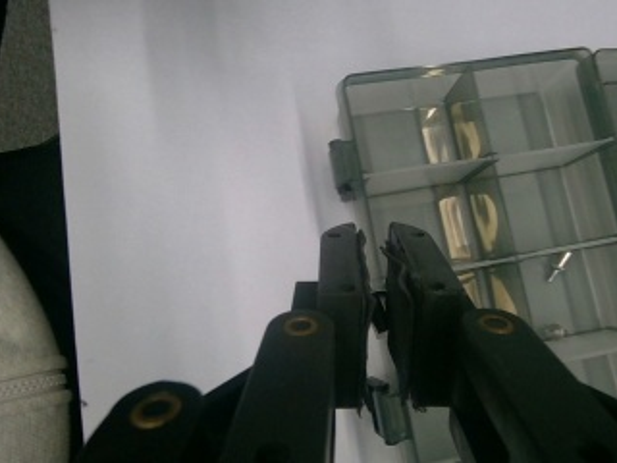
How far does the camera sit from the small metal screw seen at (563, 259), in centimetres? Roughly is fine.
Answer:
roughly 23 cm
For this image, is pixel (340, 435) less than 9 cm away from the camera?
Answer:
nope
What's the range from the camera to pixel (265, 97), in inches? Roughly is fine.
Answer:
roughly 9 in
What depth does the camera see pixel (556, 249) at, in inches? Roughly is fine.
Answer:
roughly 8 in
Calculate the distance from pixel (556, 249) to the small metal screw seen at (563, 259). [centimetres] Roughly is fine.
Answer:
roughly 2 cm
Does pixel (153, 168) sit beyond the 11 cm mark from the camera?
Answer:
yep
